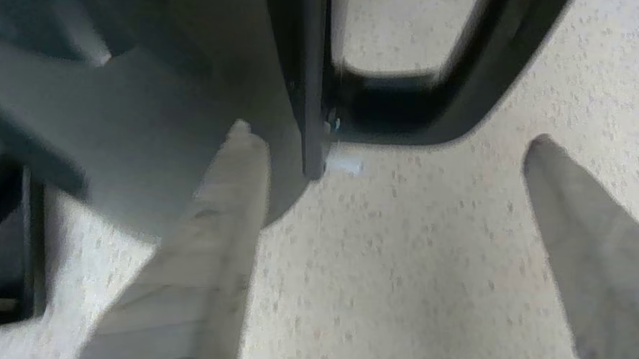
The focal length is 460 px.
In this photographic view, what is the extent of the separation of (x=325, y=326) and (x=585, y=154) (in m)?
0.185

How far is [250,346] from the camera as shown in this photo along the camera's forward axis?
223 millimetres

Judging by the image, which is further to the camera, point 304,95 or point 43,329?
point 43,329

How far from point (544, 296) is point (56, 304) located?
245mm

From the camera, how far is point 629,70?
0.945 ft

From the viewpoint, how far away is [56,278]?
231 millimetres

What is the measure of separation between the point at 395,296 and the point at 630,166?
0.551 ft

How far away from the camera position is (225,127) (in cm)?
13.1

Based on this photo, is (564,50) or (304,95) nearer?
(304,95)

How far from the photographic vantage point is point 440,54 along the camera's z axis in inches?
11.31

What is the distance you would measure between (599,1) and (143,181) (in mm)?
320

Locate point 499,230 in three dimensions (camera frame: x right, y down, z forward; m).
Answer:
(0.100, 0.029, 0.249)

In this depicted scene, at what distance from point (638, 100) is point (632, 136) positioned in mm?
28

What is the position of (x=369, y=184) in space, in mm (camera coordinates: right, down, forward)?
(28, 3, 253)

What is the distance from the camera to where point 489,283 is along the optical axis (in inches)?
9.39

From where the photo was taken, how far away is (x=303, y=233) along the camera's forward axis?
0.241 m

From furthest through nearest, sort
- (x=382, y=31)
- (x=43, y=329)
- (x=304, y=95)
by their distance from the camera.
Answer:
(x=382, y=31) → (x=43, y=329) → (x=304, y=95)

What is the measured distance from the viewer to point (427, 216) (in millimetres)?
249

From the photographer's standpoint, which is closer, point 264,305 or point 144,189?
point 144,189

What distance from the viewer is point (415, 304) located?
23.2cm

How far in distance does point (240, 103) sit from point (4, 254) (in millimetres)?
168

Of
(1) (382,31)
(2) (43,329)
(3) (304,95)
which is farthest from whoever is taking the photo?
(1) (382,31)

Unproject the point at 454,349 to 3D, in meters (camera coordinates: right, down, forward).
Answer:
(0.068, 0.085, 0.226)
